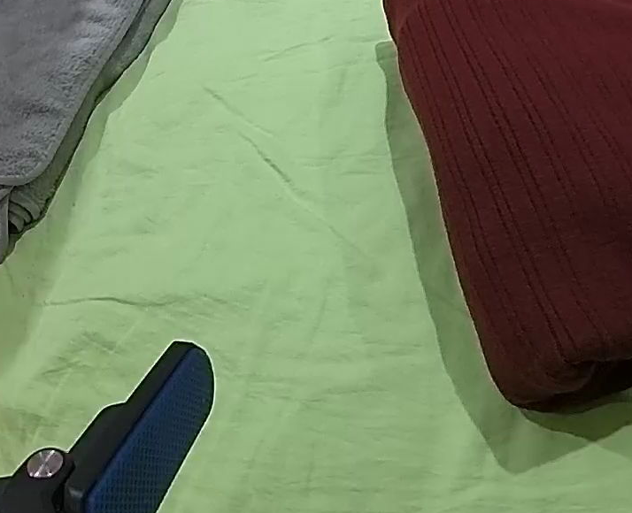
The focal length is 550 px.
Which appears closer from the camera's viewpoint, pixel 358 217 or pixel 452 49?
pixel 452 49

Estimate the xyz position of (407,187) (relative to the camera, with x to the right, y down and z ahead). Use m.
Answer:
(0.047, -0.036, 0.279)

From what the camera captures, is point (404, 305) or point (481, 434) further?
point (404, 305)

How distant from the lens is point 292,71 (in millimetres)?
358

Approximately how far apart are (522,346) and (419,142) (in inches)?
6.16

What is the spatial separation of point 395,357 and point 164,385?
14.4 centimetres

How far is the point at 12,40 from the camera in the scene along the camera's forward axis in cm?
42.0

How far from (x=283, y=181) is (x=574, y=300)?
18.7 cm

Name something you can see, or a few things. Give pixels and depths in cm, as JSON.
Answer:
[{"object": "green bed", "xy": [301, 147], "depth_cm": 31.8}]

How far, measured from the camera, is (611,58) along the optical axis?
0.673 feet

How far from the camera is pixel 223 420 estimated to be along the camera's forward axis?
9.48 inches

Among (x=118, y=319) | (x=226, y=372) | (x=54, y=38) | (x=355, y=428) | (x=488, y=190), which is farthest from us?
(x=54, y=38)

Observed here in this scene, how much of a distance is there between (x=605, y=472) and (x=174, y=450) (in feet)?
0.53

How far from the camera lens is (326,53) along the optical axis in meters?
0.36

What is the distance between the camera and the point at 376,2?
1.215 ft

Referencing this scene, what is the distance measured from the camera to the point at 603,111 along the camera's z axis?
7.42 inches

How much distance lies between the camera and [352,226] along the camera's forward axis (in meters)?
0.28

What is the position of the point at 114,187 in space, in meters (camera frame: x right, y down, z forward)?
(-0.138, -0.043, 0.354)
